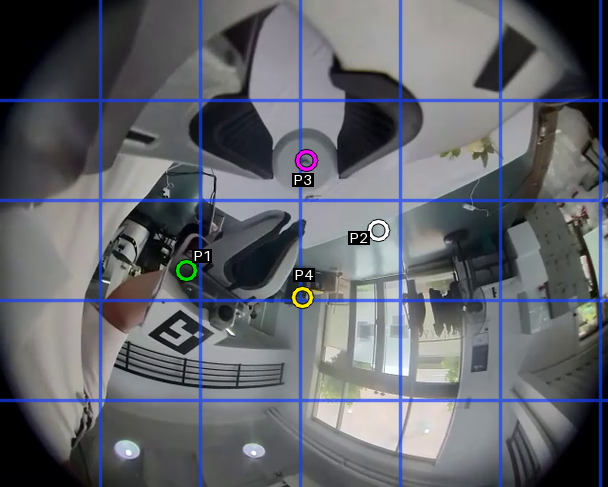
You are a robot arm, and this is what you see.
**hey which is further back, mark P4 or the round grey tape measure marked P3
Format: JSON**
{"estimate": "mark P4"}

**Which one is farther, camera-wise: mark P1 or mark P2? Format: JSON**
{"estimate": "mark P2"}

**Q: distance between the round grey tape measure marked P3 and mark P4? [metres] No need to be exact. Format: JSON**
{"estimate_m": 4.5}

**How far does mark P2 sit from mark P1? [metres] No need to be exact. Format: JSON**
{"estimate_m": 2.1}

